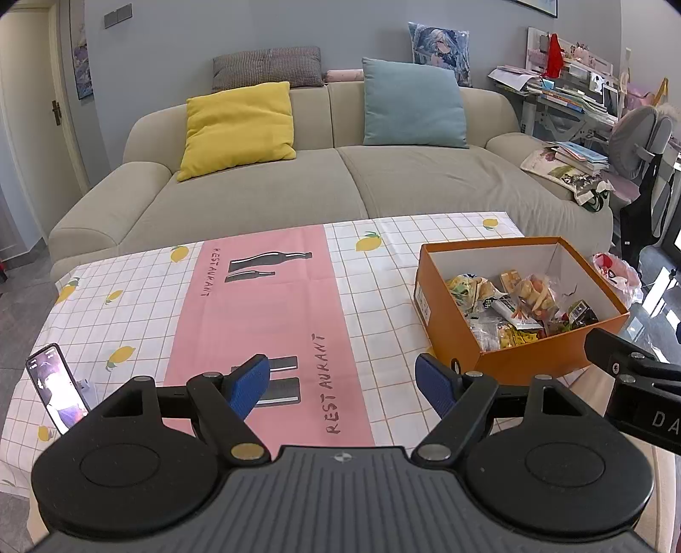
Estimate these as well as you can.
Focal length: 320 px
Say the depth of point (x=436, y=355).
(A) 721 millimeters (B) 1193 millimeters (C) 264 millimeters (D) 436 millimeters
D

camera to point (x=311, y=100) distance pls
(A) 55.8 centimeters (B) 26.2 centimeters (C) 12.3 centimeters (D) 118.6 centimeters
D

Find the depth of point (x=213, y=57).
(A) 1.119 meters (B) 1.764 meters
A

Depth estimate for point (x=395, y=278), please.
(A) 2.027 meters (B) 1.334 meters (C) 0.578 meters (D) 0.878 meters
C

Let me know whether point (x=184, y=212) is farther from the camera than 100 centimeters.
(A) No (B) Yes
A

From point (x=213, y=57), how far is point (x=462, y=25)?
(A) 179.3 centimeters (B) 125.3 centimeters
B

